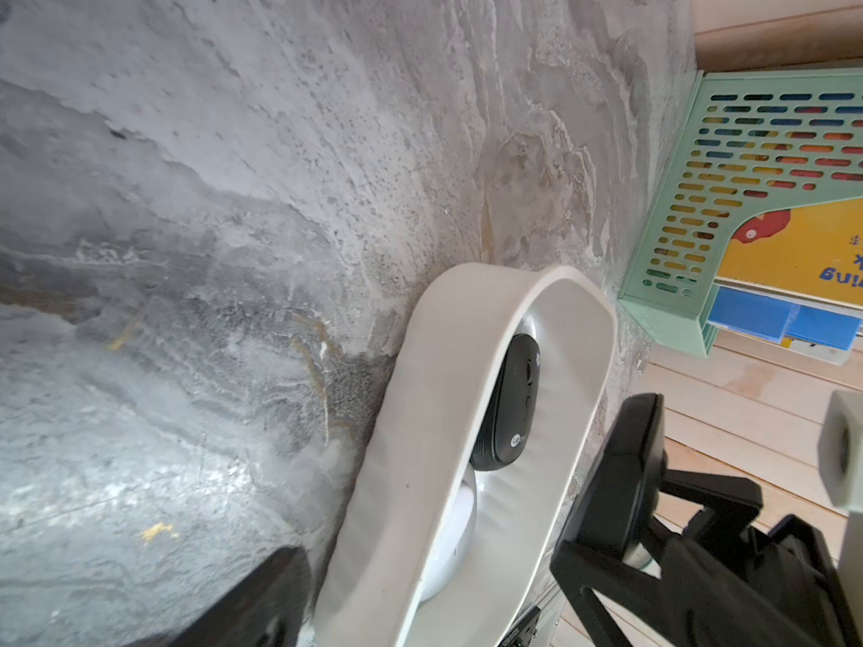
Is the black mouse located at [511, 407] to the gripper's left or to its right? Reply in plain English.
Aligning the TCP with the black mouse located at [511, 407] requires a shift to the right.
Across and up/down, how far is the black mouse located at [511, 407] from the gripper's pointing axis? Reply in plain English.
In the end effector's frame, pointing the fingers straight at the black mouse located at [511, 407] calls for a shift of 1.8 cm right and 6.1 cm down.
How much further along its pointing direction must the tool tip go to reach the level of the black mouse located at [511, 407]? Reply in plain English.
Along the tool axis, the black mouse located at [511, 407] sits beyond the tool tip by 14.4 cm.
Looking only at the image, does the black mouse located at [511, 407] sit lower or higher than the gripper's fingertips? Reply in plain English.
In the image, the black mouse located at [511, 407] appears higher than the gripper's fingertips.
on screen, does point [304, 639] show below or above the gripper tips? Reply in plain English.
Point [304, 639] appears below the gripper tips in the camera image.
